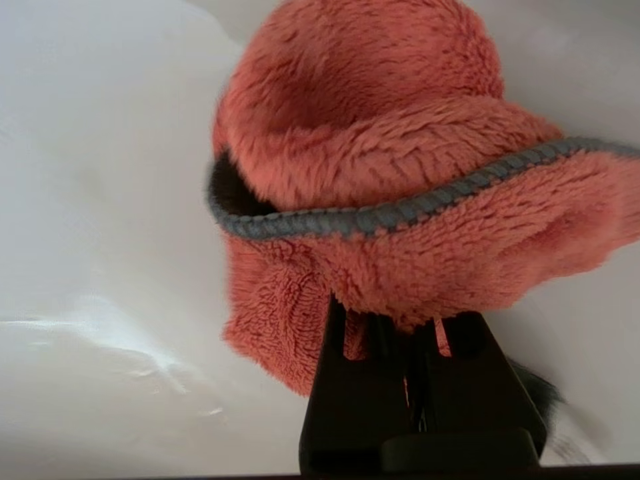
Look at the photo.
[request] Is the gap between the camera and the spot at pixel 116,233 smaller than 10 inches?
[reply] yep
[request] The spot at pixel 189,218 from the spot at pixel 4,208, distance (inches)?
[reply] 2.6 inches
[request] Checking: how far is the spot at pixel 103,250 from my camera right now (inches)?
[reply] 6.8 inches
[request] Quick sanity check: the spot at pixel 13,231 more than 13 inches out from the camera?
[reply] nope
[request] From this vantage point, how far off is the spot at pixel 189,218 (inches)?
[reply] 6.7 inches
